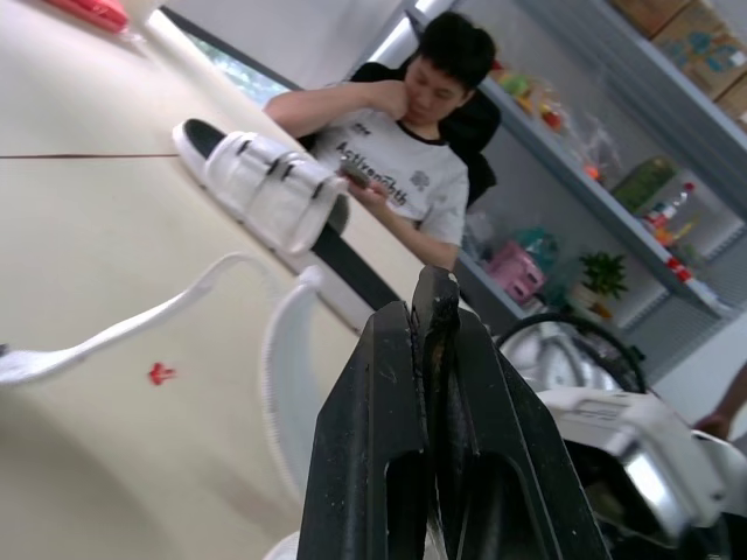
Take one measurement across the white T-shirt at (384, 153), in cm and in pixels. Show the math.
True size ~ 38.6 cm
Endpoints: (336, 120), (465, 209)
Apparent size = sqrt((465 - 336)**2 + (209 - 120)**2) = 157 px
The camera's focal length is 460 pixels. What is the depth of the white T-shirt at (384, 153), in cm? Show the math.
Distance = focal length * true size / apparent size = 460 * 38.6 / 157 = 113.1 cm
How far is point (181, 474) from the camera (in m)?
0.176
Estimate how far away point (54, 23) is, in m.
0.399
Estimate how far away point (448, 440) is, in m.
0.066
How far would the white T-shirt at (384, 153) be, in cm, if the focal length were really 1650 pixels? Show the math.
Distance = focal length * true size / apparent size = 1650 * 38.6 / 157 = 405.7 cm
